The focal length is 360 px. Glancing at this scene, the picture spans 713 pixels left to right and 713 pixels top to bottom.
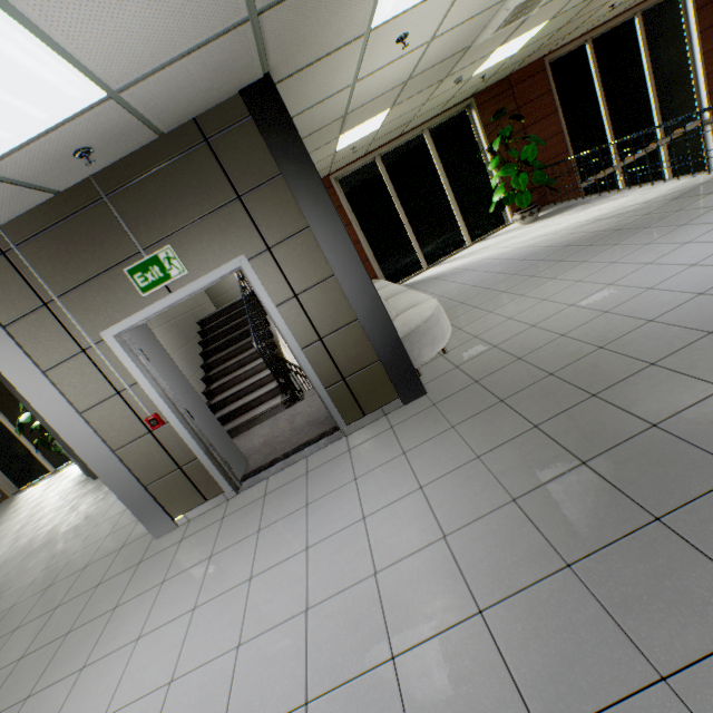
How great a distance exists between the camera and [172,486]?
388 cm

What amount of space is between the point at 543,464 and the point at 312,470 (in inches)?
86.6

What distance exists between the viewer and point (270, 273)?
3.41m

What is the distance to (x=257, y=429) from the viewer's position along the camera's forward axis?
546 centimetres

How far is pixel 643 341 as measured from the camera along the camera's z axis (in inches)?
118

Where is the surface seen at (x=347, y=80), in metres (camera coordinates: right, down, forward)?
(-0.10, -3.03, 3.92)

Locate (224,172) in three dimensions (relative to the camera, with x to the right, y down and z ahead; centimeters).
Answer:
(-116, -162, 313)

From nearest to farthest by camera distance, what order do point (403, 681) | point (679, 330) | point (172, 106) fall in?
1. point (403, 681)
2. point (172, 106)
3. point (679, 330)

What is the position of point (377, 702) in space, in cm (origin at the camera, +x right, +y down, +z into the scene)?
(10, 162, 167)

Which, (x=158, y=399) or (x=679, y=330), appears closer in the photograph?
(x=679, y=330)

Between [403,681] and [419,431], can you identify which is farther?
[419,431]

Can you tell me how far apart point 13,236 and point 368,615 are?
404 centimetres

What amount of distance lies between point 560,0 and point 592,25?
463 cm

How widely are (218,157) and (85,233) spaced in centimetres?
134

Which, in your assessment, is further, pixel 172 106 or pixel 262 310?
pixel 262 310

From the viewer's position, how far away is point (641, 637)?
1438mm

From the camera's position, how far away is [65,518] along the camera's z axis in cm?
614

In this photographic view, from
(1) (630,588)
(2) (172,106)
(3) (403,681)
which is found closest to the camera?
(1) (630,588)

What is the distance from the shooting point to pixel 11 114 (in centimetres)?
196

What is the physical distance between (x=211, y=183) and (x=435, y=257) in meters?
7.76

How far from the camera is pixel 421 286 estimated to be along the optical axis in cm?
843

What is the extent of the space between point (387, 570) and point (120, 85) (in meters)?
3.43

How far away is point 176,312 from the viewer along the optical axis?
6.98m
